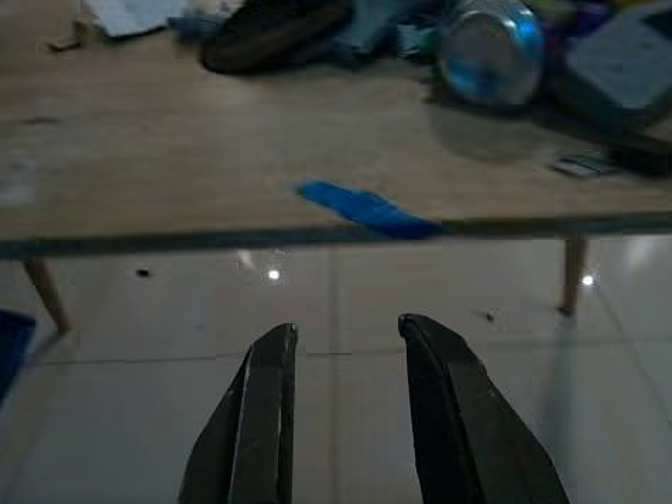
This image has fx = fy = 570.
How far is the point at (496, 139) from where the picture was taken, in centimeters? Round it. approx. 31 cm
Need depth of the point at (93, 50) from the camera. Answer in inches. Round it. approx. 20 in
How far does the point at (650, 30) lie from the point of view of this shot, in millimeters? approx. 307 mm
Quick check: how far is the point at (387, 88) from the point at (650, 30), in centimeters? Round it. approx. 15 cm
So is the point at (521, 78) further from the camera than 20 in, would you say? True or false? false
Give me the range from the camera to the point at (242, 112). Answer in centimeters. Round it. approx. 38 cm
